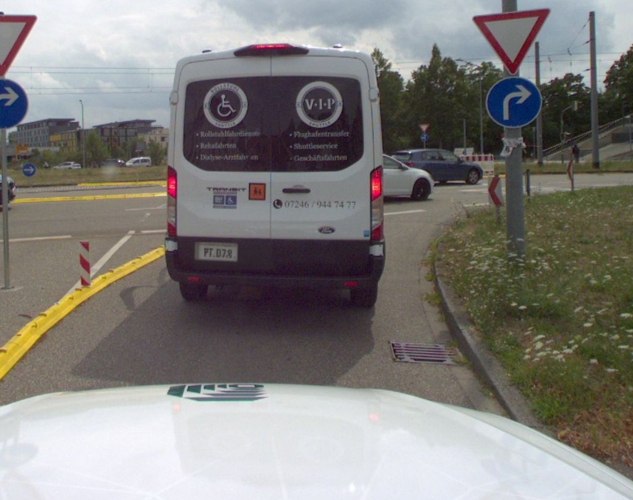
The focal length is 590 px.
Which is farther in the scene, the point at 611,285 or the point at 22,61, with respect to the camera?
the point at 22,61

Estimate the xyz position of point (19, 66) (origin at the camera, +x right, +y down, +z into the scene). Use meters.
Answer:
(-3.66, -2.19, 6.53)

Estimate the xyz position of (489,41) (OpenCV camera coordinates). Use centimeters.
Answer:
(200, -247, 727)

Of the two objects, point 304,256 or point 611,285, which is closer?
point 304,256

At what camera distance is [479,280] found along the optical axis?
6.37 m

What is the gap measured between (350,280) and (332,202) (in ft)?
2.20

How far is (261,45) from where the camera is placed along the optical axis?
16.5ft

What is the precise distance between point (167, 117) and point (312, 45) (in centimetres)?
146

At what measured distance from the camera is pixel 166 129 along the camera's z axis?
4549 mm

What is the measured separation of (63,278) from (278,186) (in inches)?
134

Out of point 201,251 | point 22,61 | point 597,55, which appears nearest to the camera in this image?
point 201,251

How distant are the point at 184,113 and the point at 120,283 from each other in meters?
2.60

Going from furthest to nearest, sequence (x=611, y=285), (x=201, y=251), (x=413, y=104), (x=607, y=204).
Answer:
(x=413, y=104), (x=607, y=204), (x=611, y=285), (x=201, y=251)

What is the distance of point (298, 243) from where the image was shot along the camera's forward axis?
5193 millimetres

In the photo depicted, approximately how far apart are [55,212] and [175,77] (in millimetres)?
11258

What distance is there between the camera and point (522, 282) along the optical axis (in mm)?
6493

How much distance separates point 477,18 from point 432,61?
57.8 m

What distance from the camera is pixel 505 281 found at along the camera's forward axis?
5922 mm

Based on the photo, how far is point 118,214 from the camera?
46.8ft

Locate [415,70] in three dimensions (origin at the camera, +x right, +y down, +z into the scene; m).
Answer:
(9.94, -18.61, 62.73)

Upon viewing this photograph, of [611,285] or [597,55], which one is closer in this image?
[611,285]

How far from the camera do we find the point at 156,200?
17758mm

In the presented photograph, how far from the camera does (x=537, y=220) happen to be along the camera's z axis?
11.6m
